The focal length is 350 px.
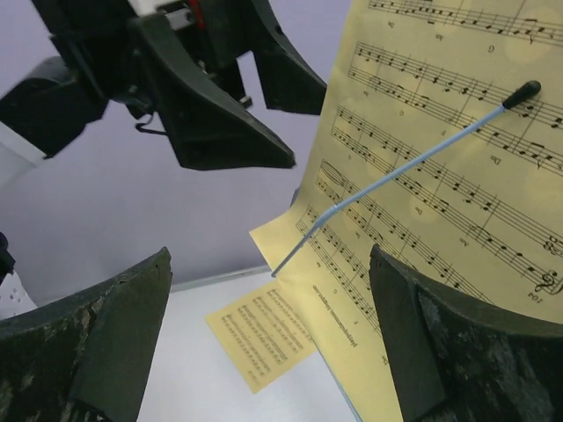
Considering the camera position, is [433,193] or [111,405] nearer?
[111,405]

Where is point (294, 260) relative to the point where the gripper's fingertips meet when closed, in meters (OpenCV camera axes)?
(0.014, 0.018, 0.121)

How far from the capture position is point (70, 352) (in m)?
0.078

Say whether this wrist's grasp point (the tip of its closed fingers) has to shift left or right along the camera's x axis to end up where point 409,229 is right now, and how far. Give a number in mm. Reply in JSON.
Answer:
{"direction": "right", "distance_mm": 77}

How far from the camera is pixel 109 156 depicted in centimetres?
65.6

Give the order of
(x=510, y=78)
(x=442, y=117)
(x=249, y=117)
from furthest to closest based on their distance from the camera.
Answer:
1. (x=249, y=117)
2. (x=442, y=117)
3. (x=510, y=78)

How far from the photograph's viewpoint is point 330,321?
232mm

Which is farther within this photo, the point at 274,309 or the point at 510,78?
the point at 274,309

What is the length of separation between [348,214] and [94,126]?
560mm

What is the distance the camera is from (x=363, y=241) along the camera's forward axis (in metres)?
0.229

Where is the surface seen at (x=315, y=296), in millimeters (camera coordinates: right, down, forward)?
(22, 60, 247)

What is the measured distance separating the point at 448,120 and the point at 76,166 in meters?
0.675

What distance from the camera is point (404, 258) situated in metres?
0.199

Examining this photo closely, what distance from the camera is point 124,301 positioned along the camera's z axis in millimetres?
104

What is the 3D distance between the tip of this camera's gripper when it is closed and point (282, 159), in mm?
89

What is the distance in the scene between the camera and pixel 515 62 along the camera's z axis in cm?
14.0

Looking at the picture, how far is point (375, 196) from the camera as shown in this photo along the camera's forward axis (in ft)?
0.713

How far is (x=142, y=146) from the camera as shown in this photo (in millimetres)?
664

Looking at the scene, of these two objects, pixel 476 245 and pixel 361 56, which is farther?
pixel 361 56

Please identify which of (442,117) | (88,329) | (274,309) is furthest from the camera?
(274,309)

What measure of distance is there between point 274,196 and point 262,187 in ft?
0.142

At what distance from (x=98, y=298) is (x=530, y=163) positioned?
16.3 centimetres

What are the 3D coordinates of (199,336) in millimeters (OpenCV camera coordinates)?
(-183, 267, 744)

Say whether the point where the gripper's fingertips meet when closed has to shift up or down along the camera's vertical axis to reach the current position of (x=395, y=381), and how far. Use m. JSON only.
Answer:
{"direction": "down", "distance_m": 0.038}

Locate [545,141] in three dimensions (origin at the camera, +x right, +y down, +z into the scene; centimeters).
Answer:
(10.2, -2.8, 13.3)

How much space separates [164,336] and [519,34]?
2.552 feet
